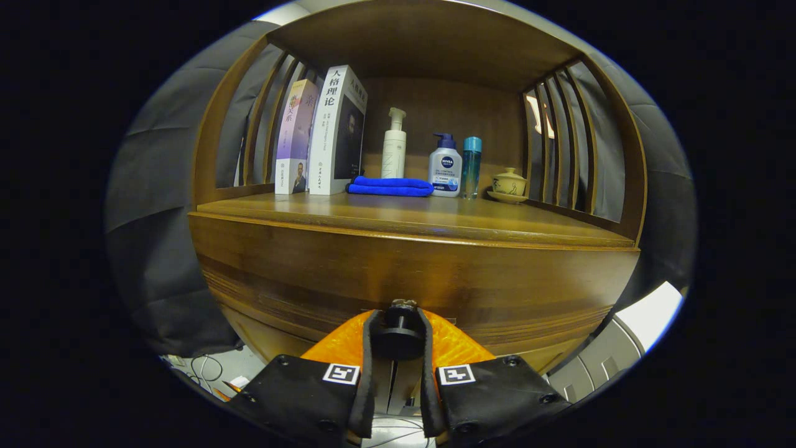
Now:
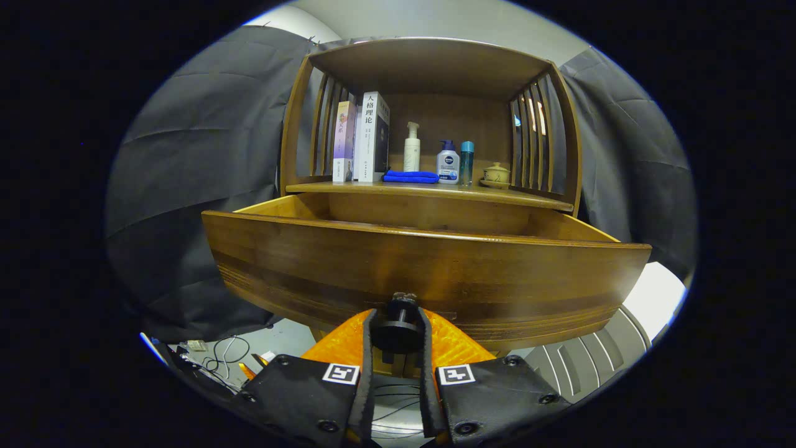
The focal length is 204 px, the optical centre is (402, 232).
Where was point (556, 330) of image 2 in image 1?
moved
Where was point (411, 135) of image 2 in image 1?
[395, 127]
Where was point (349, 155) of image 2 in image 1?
[300, 154]
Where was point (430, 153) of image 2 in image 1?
[421, 152]
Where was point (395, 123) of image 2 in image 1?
[375, 112]
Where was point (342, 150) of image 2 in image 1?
[289, 147]
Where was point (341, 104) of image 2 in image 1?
[295, 84]
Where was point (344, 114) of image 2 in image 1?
[297, 96]
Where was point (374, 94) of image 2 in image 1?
[343, 68]
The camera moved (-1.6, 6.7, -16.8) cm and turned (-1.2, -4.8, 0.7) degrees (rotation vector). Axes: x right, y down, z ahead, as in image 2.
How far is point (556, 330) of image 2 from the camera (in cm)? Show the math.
In image 1: it moved, so can't triangulate
Estimated depth ≈ 14.1 cm
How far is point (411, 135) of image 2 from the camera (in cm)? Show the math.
In image 1: (395, 127)
Lens distortion: too large to triangulate
Estimated depth ≈ 51.6 cm
